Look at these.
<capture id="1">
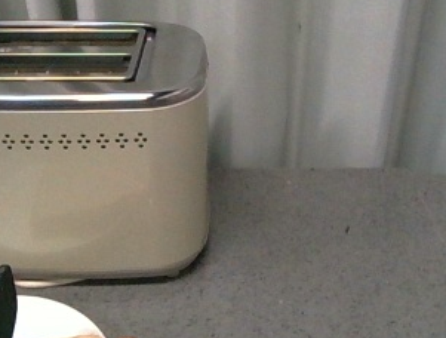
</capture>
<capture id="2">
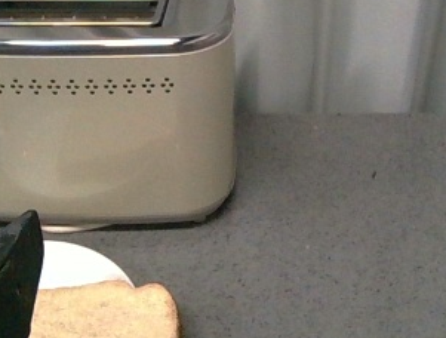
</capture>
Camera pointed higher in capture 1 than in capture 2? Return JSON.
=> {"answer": "yes"}
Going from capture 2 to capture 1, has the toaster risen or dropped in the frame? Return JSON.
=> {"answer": "dropped"}
